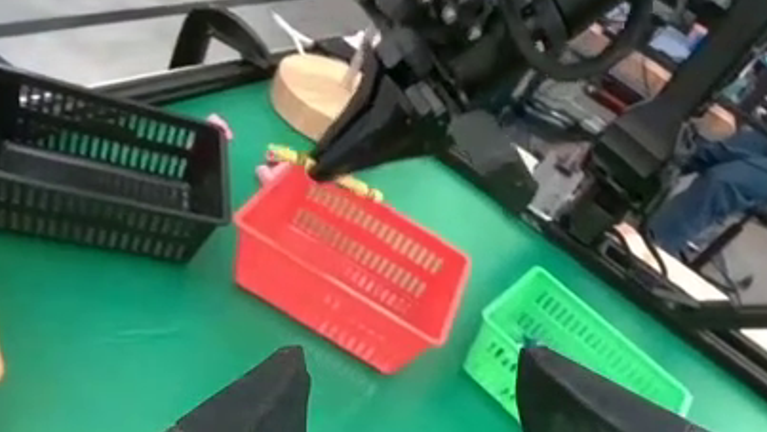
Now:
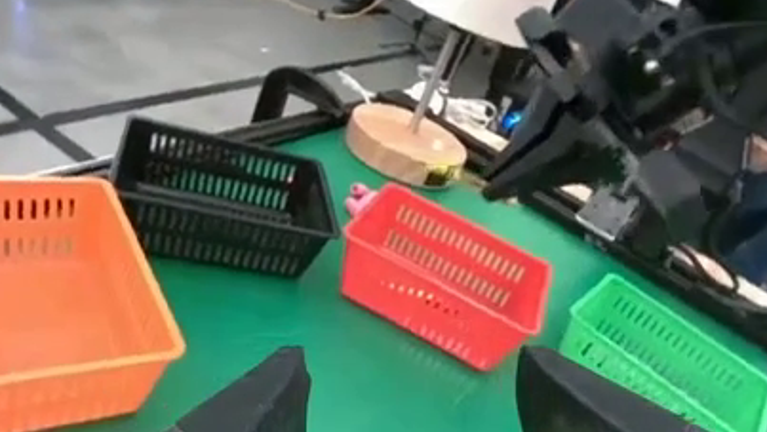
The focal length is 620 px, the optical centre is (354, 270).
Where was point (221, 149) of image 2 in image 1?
[107, 108]
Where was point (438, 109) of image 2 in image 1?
hidden
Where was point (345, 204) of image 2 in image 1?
[255, 173]
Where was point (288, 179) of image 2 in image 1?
[186, 145]
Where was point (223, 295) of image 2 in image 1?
[93, 284]
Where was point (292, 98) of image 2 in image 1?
[215, 42]
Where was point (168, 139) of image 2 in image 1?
[41, 94]
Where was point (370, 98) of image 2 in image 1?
[304, 46]
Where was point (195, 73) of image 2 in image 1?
out of view
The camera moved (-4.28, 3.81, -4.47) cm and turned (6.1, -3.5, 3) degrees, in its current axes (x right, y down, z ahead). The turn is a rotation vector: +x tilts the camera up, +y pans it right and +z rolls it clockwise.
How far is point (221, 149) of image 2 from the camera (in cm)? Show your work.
Same point in image 1: (107, 108)
Lens distortion: small
Corrected for the turn = (107, 108) rotated by (-6.1, 3.5, -3) degrees = (148, 191)
Parallax in x = 148 − 221 = -73 px
Pixels from centre = 148 − 354 = -206 px
Depth = (focal length × move right − pixels from centre × move ahead) ÷ parallax = (620 × (-4.28) − (-206) × (-4.47)) ÷ (-73) = (-2653.6 − 920.82) ÷ (-73) = -3574.42 ÷ (-73) = 49.0 cm
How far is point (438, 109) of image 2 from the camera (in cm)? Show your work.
Same point in image 1: hidden, so can't triangulate
Depth ≈ 83.2 cm
